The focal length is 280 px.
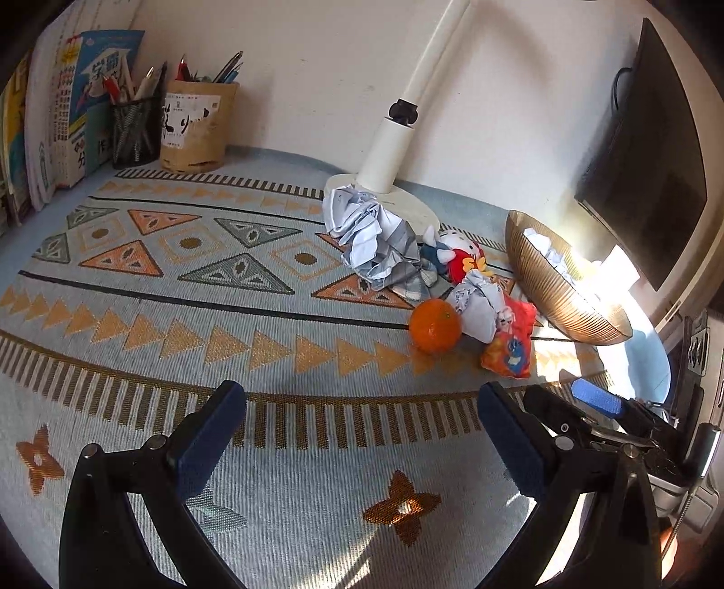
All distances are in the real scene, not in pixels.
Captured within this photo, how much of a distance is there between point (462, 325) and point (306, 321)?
118 mm

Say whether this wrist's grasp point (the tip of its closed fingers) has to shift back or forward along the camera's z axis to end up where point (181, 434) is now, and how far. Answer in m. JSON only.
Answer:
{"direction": "back", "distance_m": 0.066}

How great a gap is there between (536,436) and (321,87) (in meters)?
0.433

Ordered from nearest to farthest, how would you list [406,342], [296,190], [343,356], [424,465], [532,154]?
1. [424,465]
2. [343,356]
3. [406,342]
4. [296,190]
5. [532,154]

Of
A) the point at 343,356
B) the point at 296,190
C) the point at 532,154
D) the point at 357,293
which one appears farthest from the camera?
the point at 532,154

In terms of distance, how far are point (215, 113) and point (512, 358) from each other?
402 millimetres

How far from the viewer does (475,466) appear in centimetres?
14.2

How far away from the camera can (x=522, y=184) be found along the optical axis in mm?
452

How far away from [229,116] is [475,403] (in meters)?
0.405

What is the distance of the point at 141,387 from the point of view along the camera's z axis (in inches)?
4.32

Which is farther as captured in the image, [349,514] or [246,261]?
[246,261]

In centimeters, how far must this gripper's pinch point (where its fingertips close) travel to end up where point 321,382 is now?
3.5

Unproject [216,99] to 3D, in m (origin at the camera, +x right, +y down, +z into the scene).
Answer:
(-0.165, -0.235, 0.227)

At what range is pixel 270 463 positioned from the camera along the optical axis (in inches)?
4.44

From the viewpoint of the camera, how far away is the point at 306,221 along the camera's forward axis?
274 millimetres

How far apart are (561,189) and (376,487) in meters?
0.656

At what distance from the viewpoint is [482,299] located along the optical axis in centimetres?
20.0

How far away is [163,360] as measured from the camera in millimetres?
126

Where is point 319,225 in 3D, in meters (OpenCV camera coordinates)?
(-0.041, -0.079, 0.278)

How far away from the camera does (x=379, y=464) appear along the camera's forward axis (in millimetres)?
130

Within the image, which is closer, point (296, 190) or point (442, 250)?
point (442, 250)

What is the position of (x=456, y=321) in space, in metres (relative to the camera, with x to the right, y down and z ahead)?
(0.070, 0.013, 0.191)

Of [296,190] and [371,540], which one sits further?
[296,190]

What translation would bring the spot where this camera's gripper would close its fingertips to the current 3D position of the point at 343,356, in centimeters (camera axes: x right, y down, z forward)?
(-1.0, 0.0, 4.3)

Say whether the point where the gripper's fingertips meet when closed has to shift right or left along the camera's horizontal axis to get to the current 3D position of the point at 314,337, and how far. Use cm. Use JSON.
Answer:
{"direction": "left", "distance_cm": 2.8}

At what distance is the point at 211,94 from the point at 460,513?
1.428 ft

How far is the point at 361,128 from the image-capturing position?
1.182 feet
